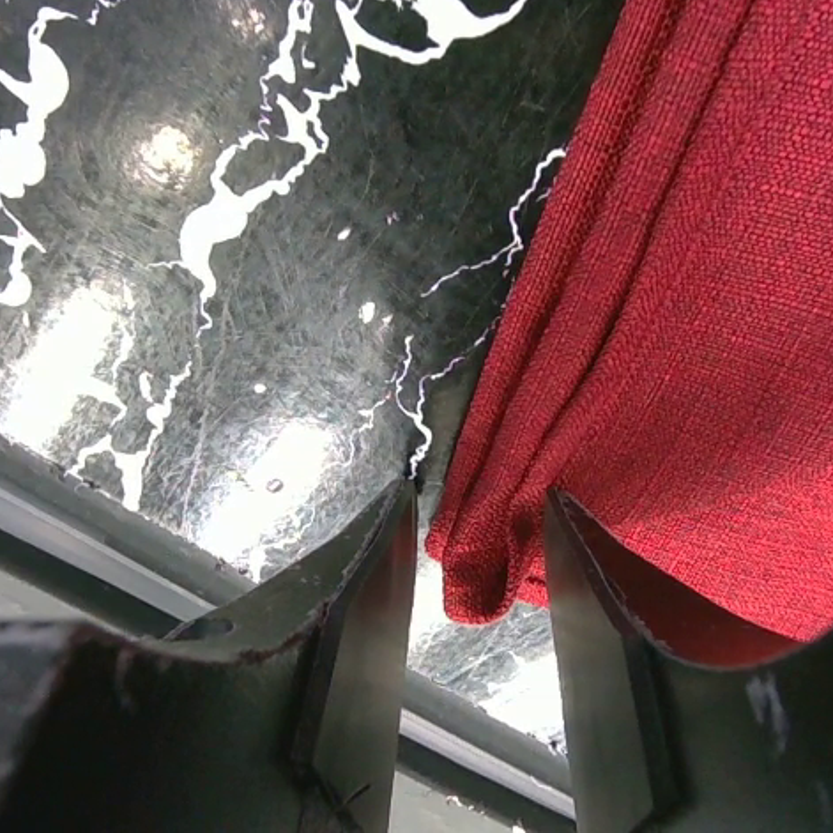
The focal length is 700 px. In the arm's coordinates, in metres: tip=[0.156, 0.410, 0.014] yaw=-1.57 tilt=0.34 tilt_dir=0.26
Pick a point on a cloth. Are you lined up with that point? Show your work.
Cloth: pixel (766, 351)
Spot straight below the gripper: (472, 506)
Offset right in the image ≈ 0.053 m
Offset up in the image ≈ 0.040 m
Image right, in the arm's axes = (cos(yaw), sin(yaw)) = (cos(-1.57), sin(-1.57)) = (0.001, -1.000)
Image up, in the arm's axes = (-sin(yaw), cos(yaw)) = (1.000, 0.001)
Move = offset right × image right + offset up × image up = 0.053 × (0.001, -1.000) + 0.040 × (1.000, 0.001) = (0.040, -0.053) m
New position = tip + move = (0.156, 0.410) + (0.040, -0.053) = (0.196, 0.357) m
Distance to move = √(0.040² + (-0.053)²) = 0.066 m
Lined up (within 0.02 m)? 0.066 ≥ 0.02, so no
